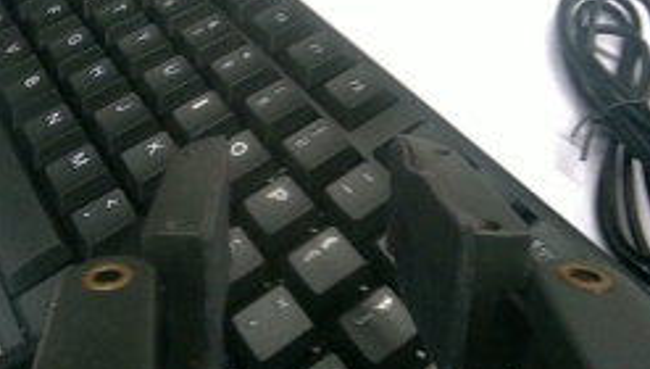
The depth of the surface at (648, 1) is 0.208 meters.
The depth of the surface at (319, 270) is 0.134 meters.
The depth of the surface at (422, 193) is 0.087 meters.
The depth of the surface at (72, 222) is 0.141 meters.
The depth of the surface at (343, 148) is 0.153 meters.
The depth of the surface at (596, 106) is 0.189 meters.
